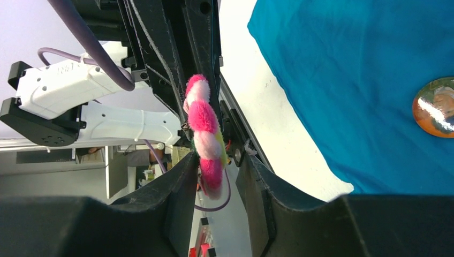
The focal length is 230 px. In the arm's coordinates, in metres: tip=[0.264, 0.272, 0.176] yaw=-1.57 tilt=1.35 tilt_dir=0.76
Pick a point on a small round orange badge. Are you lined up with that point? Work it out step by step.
Small round orange badge: pixel (434, 99)
Where the gripper would land if lowered straight down: (397, 144)
Gap right in the picture ~ 0.027 m
Gap up in the picture ~ 0.038 m
Picture right, in the arm's axes = (cos(yaw), sin(yaw)) = (cos(-1.57), sin(-1.57)) = (0.001, -1.000)
Picture up, in the arm's axes = (-sin(yaw), cos(yaw)) = (1.000, 0.001)
Move = gap right * picture right + gap up * picture up = 0.027 * (0.001, -1.000) + 0.038 * (1.000, 0.001) = (0.038, -0.027) m
Target = tip + move = (0.264, 0.272) + (0.038, -0.027) = (0.302, 0.245) m
Length of the move = sqrt(0.038**2 + (-0.027)**2) = 0.047 m
Lined up (within 0.02 m)? 0.047 >= 0.02, so no
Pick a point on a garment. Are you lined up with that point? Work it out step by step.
Garment: pixel (355, 52)
Where the gripper would land if lowered straight down: (397, 144)
Gap right in the picture ~ -0.049 m
Gap up in the picture ~ 0.088 m
Picture right, in the arm's axes = (cos(yaw), sin(yaw)) = (cos(-1.57), sin(-1.57)) = (0.001, -1.000)
Picture up, in the arm's axes = (-sin(yaw), cos(yaw)) = (1.000, 0.001)
Move = gap right * picture right + gap up * picture up = -0.049 * (0.001, -1.000) + 0.088 * (1.000, 0.001) = (0.088, 0.049) m
Target = tip + move = (0.264, 0.272) + (0.088, 0.049) = (0.352, 0.321) m
Length of the move = sqrt(0.088**2 + 0.049**2) = 0.101 m
Lined up (within 0.02 m)? 0.101 >= 0.02, so no
